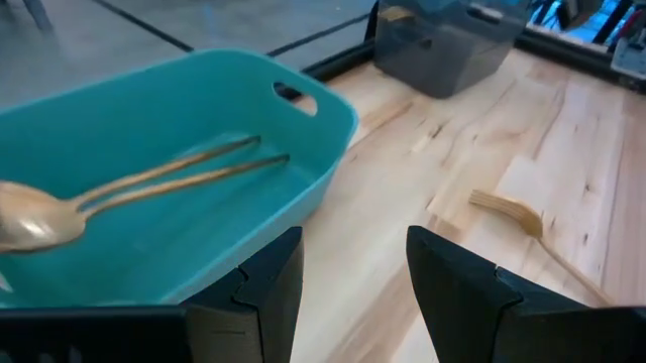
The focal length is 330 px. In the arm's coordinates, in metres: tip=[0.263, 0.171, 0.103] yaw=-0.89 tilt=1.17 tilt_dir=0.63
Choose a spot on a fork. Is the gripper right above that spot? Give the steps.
Fork: pixel (515, 211)
Where the gripper would land: (319, 359)
Offset right in the picture ≈ 0.156 m
Offset up in the picture ≈ 0.113 m
Picture right, in the arm's axes = (cos(yaw), sin(yaw)) = (cos(-0.89), sin(-0.89)) = (0.629, -0.777)
Picture up, in the arm's axes = (-sin(yaw), cos(yaw)) = (0.777, 0.629)
Move = offset right × picture right + offset up × picture up = 0.156 × (0.629, -0.777) + 0.113 × (0.777, 0.629) = (0.186, -0.050) m
Target = tip + move = (0.263, 0.171) + (0.186, -0.050) = (0.449, 0.121) m
Distance to move = √(0.186² + (-0.050)²) = 0.193 m
Lined up (within 0.02 m)? 0.193 ≥ 0.02, so no
